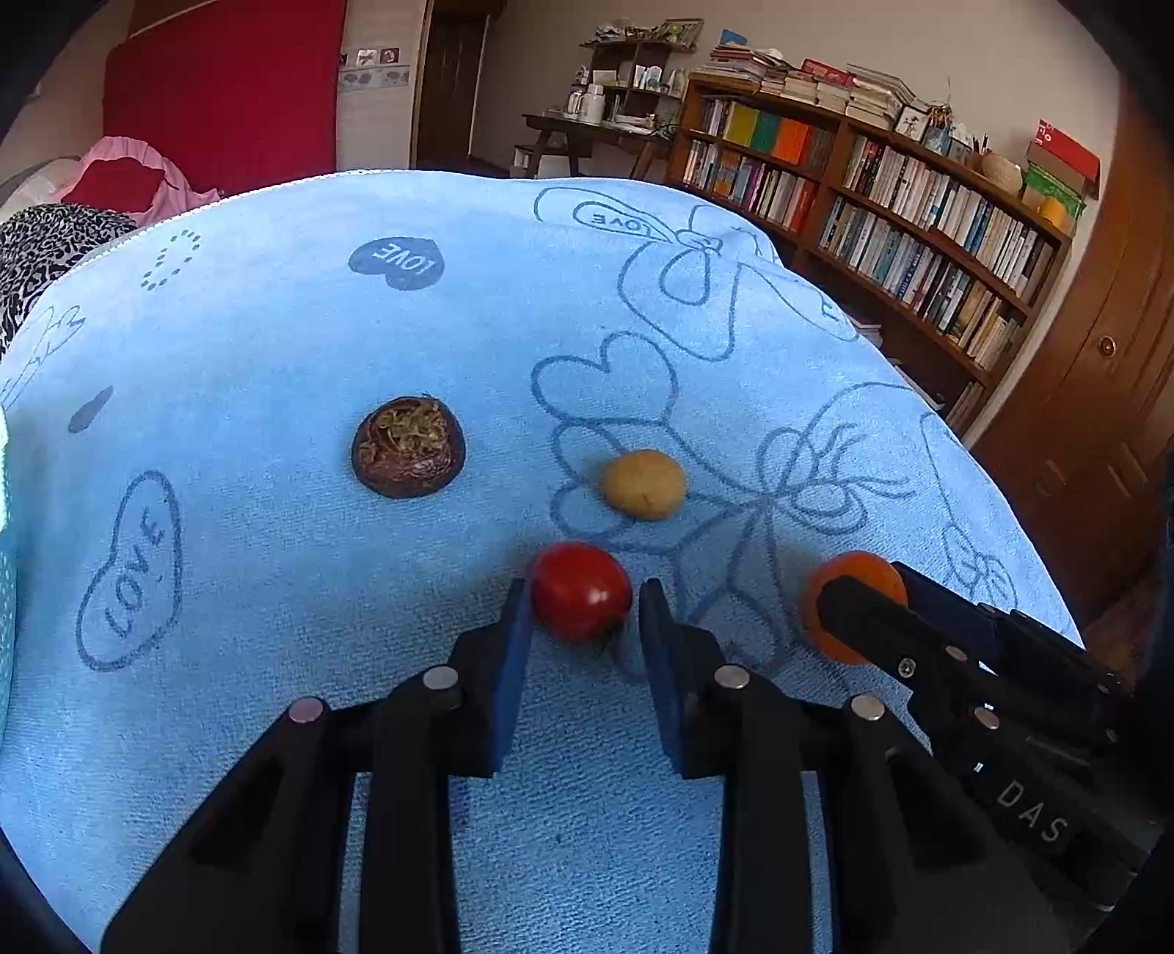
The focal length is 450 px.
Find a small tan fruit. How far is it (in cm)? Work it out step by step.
Location: (646, 485)
Opposite edges: (607, 466), (682, 500)
Apparent size = √((682 − 607)² + (500 − 466)²) = 82 px
True size ≈ 2.8 cm
Distance = focal length × true size ÷ apparent size = 450 × 2.8 ÷ 82 = 15.4 cm
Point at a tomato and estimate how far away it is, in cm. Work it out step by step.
Location: (580, 591)
Opposite edges: (578, 542), (585, 642)
Apparent size = √((585 − 578)² + (642 − 542)²) = 100 px
True size ≈ 2.7 cm
Distance = focal length × true size ÷ apparent size = 450 × 2.7 ÷ 100 = 12.2 cm
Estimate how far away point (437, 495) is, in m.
0.15
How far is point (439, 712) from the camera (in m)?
0.07
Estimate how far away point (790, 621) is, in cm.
14.2
